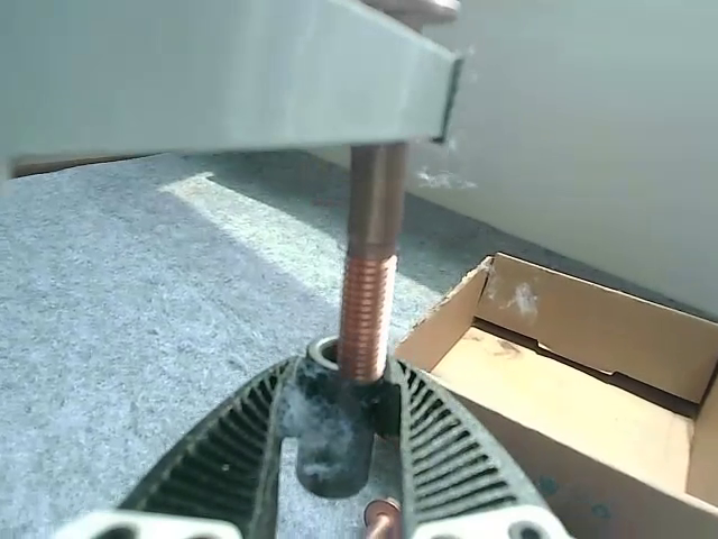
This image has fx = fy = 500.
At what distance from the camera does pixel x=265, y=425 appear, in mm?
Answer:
99 millimetres.
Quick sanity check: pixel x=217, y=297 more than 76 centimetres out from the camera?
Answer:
No.
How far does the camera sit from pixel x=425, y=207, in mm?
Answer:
574 millimetres.
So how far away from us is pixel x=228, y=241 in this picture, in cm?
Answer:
46.5 centimetres.
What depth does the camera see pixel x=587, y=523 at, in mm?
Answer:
224 millimetres.
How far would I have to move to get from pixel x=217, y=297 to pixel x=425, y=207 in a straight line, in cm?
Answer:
27.7 centimetres.
